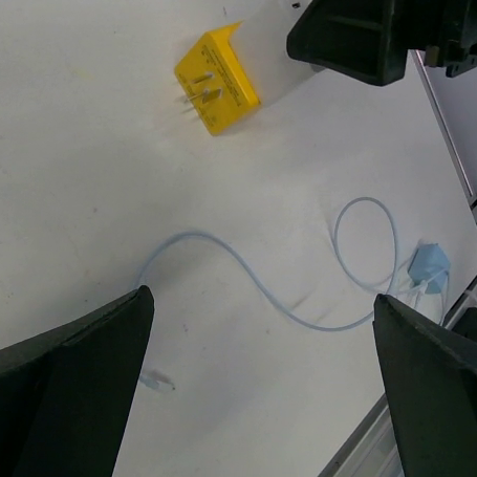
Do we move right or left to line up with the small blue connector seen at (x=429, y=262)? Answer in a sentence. To bring the tool in line with the small blue connector seen at (x=429, y=262), nudge it right.
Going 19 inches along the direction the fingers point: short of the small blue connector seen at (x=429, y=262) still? no
